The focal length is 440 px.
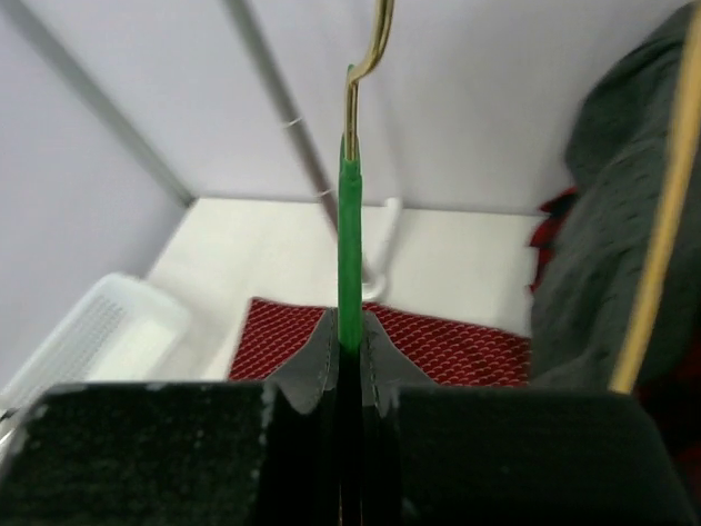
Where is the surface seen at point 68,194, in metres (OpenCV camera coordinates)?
(-0.556, -0.136, 0.847)

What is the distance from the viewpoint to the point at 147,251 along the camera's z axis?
0.983 m

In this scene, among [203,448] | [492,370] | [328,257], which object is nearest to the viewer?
[203,448]

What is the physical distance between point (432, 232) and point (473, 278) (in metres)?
0.114

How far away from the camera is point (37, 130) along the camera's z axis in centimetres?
78.0

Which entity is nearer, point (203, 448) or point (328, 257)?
point (203, 448)

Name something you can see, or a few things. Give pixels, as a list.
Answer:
- green hanger [349,250]

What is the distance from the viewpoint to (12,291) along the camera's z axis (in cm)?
78.1

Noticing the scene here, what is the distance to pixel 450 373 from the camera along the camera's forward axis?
1.881 feet

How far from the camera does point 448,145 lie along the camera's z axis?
0.642 meters

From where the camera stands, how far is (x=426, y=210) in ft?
2.525

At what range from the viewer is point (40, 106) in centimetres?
77.9

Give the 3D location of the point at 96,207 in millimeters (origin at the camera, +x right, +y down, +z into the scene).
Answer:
(-534, -117, 902)

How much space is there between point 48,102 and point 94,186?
0.171 metres

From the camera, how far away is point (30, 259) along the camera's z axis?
800 mm

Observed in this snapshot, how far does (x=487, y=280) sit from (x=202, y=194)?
707 millimetres

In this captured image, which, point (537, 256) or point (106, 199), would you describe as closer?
point (537, 256)

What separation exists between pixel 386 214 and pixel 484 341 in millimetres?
291
